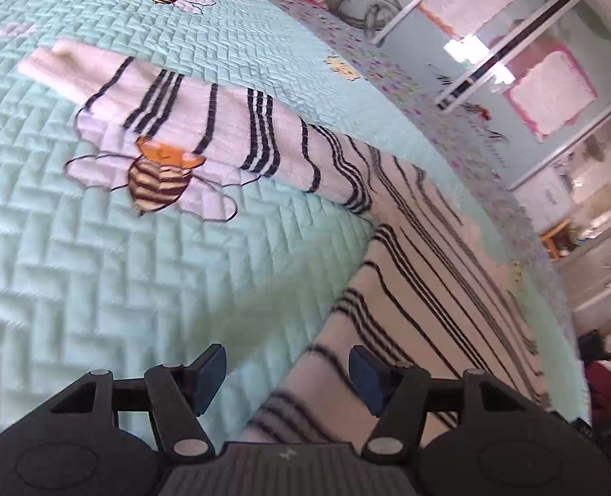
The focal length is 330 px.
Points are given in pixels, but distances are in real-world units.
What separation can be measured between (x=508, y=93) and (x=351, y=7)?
118.3 cm

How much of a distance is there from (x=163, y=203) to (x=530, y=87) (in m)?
2.340

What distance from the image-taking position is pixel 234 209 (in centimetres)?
21.8

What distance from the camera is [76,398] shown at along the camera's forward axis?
0.066m

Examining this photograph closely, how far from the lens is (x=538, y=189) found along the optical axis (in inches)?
73.78

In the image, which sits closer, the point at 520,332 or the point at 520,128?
the point at 520,332

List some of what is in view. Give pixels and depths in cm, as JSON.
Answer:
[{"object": "bed quilt", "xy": [72, 281], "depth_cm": 12.7}, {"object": "striped garment", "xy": [404, 246], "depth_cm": 29.9}]

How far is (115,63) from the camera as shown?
0.220m

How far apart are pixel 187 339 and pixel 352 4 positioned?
242.9 cm

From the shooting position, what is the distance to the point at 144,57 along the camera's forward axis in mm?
253

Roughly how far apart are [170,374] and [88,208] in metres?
0.116

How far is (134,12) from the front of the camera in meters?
0.286

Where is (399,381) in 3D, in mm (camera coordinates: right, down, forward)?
(30, 41, 95)

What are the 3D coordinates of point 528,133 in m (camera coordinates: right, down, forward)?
(1.493, -0.790, 1.745)

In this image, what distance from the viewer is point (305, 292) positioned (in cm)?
21.5

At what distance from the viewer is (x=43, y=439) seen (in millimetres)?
44

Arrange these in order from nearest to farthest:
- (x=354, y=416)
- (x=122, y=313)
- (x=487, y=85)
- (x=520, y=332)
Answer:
(x=122, y=313), (x=354, y=416), (x=520, y=332), (x=487, y=85)

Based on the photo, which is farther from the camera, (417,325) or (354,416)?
(417,325)
